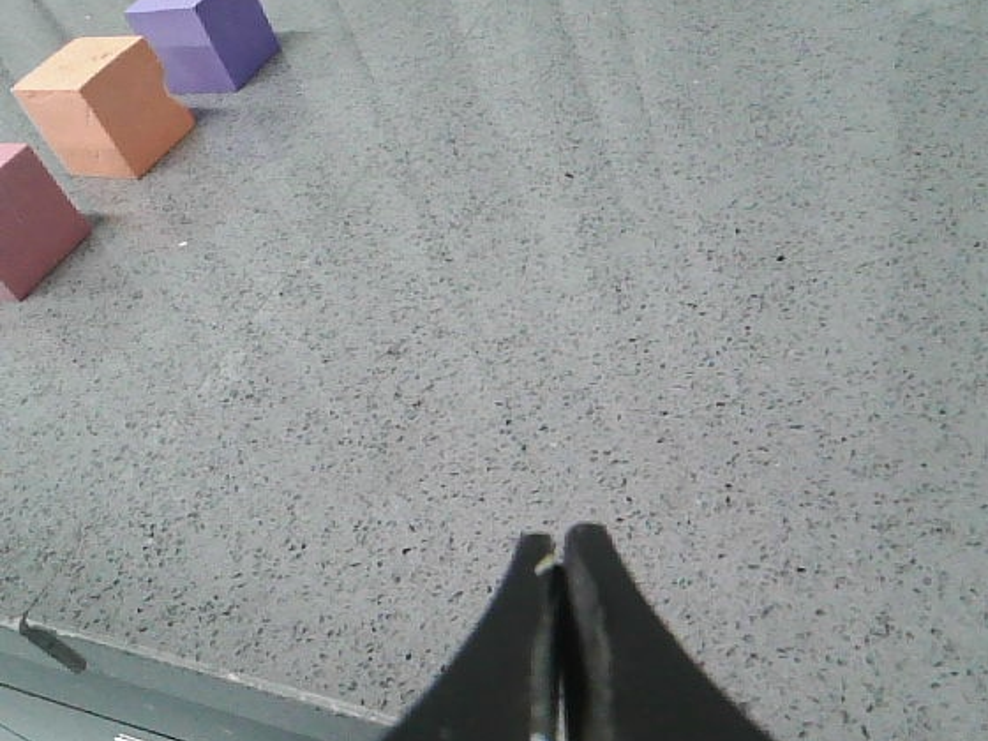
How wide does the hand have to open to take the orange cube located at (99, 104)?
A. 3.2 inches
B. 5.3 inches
A. 3.2 inches
